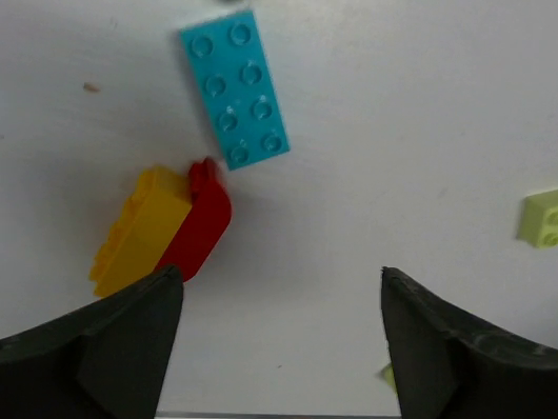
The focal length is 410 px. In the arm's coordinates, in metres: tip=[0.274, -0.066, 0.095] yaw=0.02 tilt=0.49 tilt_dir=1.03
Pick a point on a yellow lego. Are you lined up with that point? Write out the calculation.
Yellow lego: at (154, 212)
Going straight down, the gripper lands at: (243, 190)
Error right in the picture ≈ -0.044 m
Error up in the picture ≈ 0.006 m, after correcting for the viewing angle (in raw pixels, the point is below the landing spot)
Picture right, in the arm's axes = (cos(yaw), sin(yaw)) = (cos(0.02), sin(0.02)) = (1.000, 0.020)
Picture up, in the arm's axes = (-sin(yaw), cos(yaw)) = (-0.020, 1.000)
Move = error right · picture right + error up · picture up = -0.044 · (1.000, 0.020) + 0.006 · (-0.020, 1.000) = (-0.044, 0.005) m
Target = tip + move = (0.274, -0.066) + (-0.044, 0.005) = (0.230, -0.061) m
Distance to move = √((-0.044)² + 0.005²) = 0.044 m
Lined up (within 0.02 m)? 0.044 ≥ 0.02, so no
